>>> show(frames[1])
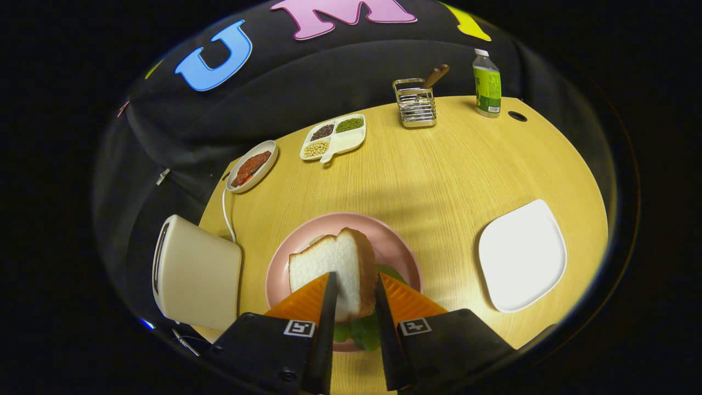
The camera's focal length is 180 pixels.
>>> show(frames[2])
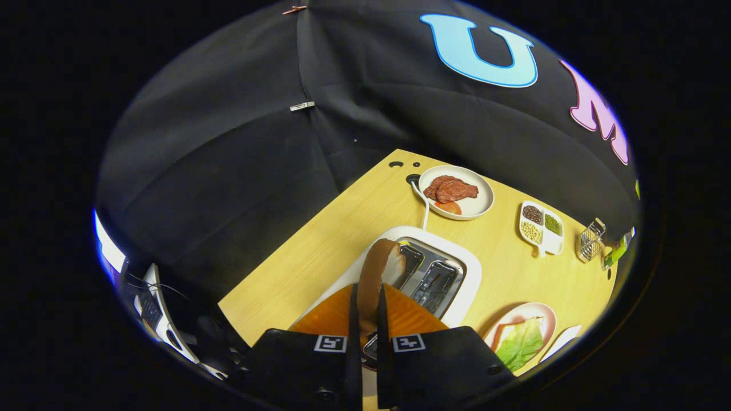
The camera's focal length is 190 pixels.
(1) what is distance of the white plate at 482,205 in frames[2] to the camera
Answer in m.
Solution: 0.433 m
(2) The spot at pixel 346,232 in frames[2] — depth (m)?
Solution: 0.424 m
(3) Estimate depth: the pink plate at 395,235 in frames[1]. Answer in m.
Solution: 0.197 m
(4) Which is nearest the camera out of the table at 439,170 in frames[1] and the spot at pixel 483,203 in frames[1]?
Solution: the spot at pixel 483,203 in frames[1]
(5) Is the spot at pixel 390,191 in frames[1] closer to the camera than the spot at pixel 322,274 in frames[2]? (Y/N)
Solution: Y
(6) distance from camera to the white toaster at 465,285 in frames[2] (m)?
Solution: 0.151 m
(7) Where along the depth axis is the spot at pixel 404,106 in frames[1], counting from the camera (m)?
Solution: 0.305 m
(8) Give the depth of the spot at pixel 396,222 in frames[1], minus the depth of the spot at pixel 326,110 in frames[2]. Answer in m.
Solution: -0.416 m
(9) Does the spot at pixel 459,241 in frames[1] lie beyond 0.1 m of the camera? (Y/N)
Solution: Y
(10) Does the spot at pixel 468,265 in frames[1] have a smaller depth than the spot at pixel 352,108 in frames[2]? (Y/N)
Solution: Y
